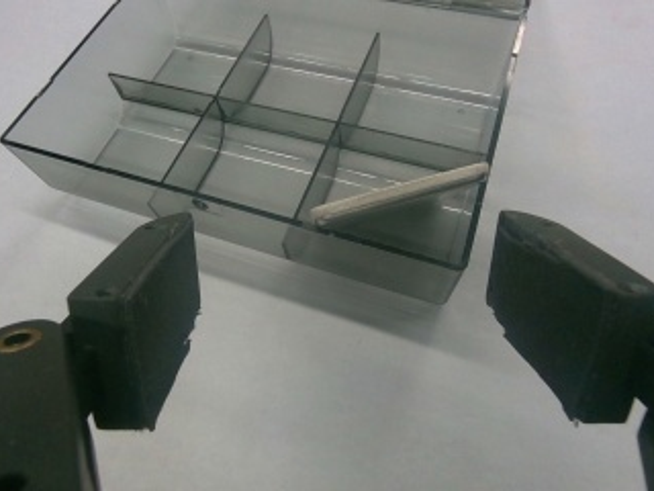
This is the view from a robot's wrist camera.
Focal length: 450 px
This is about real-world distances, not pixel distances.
how far the point at (37, 311) from the point at (305, 467)
Tell me briefly.
My estimate is 12.9 cm.
Depth to the point at (538, 152), please. Tell me briefly.
The camera is 20.6 cm from the point at (538, 152).
Tell me the distance between the point at (538, 152) and the point at (283, 107). Tell me briefly.
Around 12.4 cm, point to point.
Figure out whether the point at (305, 467) or the point at (250, 50) is nearer the camera. Tell me briefly.
The point at (305, 467), it seems.
What's the spatial distance between the point at (250, 50) and the point at (471, 103)? Tell me briefly.
Somewhere around 11.1 cm.
Which of these is closer to the viewer: the point at (37, 311) or the point at (283, 107)? Tell me briefly.
The point at (37, 311) is the nearer one.
Guess how far the point at (325, 43) is from the lens. Tell me briefly.
Its depth is about 23.9 cm.
the point at (471, 103) further than 11 cm from cam
Answer yes or no.
yes
